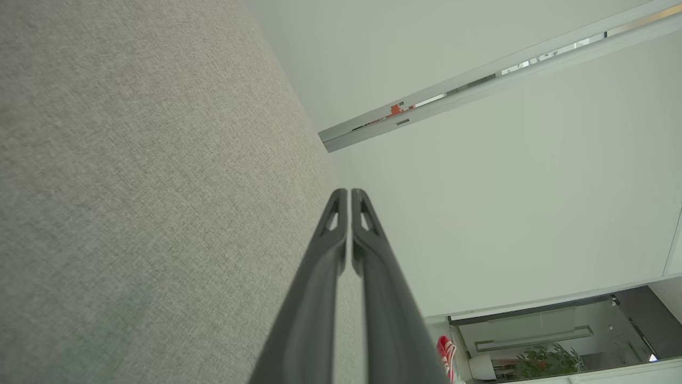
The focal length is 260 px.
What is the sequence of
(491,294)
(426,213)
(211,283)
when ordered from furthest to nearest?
(491,294), (426,213), (211,283)

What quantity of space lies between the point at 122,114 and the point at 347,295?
0.945 feet

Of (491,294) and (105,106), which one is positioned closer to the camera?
(105,106)

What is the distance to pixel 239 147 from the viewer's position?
0.230 meters

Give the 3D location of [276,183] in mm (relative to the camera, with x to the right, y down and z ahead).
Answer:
(-64, -9, 263)

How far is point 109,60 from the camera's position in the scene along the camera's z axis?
0.149 m

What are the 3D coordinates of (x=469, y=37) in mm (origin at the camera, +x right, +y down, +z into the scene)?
(301, -361, 586)

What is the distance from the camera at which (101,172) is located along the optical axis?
0.133m

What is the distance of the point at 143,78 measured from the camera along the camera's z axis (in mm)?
166

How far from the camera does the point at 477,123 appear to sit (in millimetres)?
704

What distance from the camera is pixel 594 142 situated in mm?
699

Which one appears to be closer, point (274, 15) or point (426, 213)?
point (274, 15)

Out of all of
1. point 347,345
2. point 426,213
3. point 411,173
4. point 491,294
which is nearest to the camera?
point 347,345

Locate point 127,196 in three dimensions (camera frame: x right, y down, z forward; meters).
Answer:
(-0.118, 0.002, 0.141)

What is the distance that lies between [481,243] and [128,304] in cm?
104.9

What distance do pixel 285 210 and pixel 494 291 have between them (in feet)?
3.883

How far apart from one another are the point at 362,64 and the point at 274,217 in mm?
537

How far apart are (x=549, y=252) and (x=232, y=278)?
116.5 cm

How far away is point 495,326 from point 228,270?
15.040 feet

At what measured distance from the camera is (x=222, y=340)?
0.560 ft

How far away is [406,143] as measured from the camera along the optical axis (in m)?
0.755

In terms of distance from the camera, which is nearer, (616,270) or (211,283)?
(211,283)

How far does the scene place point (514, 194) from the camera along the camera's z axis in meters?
0.828
